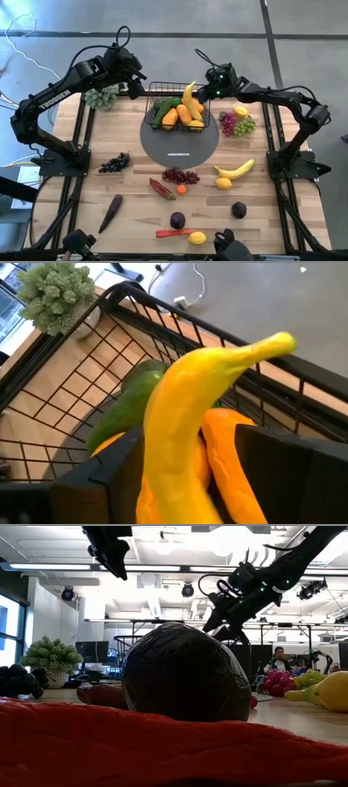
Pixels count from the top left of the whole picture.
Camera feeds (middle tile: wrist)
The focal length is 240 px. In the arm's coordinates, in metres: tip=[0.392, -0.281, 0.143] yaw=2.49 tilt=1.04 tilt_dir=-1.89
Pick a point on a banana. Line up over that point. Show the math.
Banana: at (186, 408)
Going straight down, the gripper lands at: (257, 491)
Offset right in the picture ≈ -0.007 m
Offset up in the picture ≈ 0.020 m
Picture right, in the arm's axes = (cos(yaw), sin(yaw)) = (cos(2.49), sin(2.49)) = (-0.795, 0.606)
Picture up, in the arm's axes = (-sin(yaw), cos(yaw)) = (-0.606, -0.795)
Move = offset right × picture right + offset up × picture up = -0.007 × (-0.795, 0.606) + 0.020 × (-0.606, -0.795) = (-0.007, -0.020) m
New position = tip + move = (0.392, -0.281) + (-0.007, -0.020) = (0.385, -0.301) m
Distance to move = √((-0.007)² + (-0.020)²) = 0.021 m
Lined up already (within 0.02 m)? 0.021 ≥ 0.02, so no
